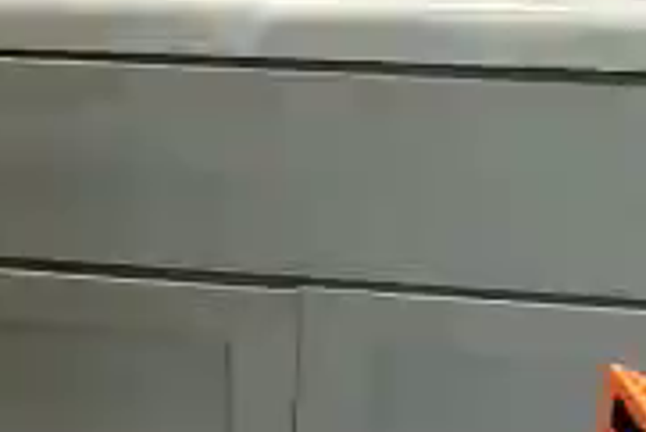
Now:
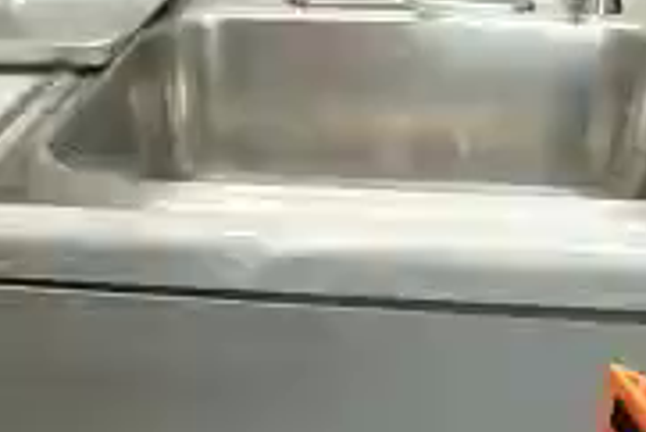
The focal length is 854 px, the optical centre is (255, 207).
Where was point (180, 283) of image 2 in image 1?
[183, 51]
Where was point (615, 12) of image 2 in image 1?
out of view
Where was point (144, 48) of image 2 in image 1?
out of view
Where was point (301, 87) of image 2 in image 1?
out of view
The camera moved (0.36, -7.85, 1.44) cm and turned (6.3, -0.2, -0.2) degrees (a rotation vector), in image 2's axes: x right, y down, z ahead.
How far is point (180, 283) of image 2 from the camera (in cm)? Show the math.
In image 1: (183, 51)
Lens distortion: small
Corrected for the turn = (183, 51) rotated by (-6.3, 0.2, 0.2) degrees = (187, 146)
Parallax in y = 146 - 283 = -137 px
Pixels from centre = 146 - 207 = -61 px
Depth = (focal length × move down - pixels from centre × move ahead) / parallax = (854 × (-7.85) - (-61) × 1.44) / (-137) = (-6703.9 - (-87.84)) / (-137) = -6616.06 / (-137) = 48.3 cm
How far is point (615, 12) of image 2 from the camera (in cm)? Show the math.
In image 1: out of view, so can't triangulate
Depth ≈ 86.2 cm
